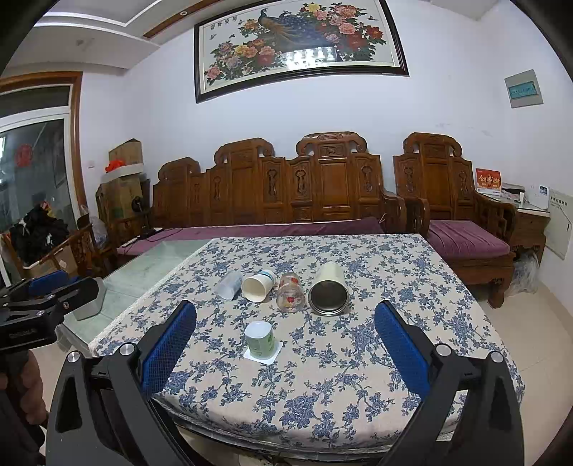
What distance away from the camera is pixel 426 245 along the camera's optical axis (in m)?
0.753

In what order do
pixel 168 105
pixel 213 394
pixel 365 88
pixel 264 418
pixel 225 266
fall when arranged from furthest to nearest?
pixel 168 105
pixel 365 88
pixel 225 266
pixel 213 394
pixel 264 418

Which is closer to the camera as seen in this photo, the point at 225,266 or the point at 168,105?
the point at 225,266

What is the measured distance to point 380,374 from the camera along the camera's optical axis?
0.303 m

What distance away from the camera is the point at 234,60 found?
1.405 meters

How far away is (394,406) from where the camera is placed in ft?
0.775

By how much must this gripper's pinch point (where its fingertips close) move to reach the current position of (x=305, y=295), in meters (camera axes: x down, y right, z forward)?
(0.104, 0.052, 0.436)

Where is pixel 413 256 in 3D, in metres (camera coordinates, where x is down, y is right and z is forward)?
(0.050, 0.450, 0.683)

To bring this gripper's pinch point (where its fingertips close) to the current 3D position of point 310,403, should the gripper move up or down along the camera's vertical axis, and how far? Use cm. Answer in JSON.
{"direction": "down", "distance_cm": 21.6}

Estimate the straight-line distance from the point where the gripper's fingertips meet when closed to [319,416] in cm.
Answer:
25.8

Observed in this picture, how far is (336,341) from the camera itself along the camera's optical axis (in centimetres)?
39.9

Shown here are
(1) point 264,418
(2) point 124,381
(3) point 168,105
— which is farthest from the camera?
(3) point 168,105

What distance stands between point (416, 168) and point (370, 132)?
435 mm

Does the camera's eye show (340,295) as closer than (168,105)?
Yes

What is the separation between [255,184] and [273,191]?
0.165 meters

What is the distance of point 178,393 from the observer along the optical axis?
0.291m

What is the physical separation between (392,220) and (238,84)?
1615mm

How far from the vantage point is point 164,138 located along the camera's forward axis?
1831mm

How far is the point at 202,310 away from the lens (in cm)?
53.4

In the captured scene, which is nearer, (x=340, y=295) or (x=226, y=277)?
(x=340, y=295)

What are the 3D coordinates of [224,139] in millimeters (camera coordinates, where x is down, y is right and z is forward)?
(-884, -527, 1706)

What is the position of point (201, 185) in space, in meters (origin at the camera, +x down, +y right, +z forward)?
(-0.506, -0.744, 1.826)

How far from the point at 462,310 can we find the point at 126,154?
8.939 ft

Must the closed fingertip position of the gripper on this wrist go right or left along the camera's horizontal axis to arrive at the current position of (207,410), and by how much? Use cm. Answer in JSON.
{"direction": "left", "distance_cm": 12.9}

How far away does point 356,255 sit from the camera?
2.474ft

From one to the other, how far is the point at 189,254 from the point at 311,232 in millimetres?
762

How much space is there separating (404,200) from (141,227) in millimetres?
2212
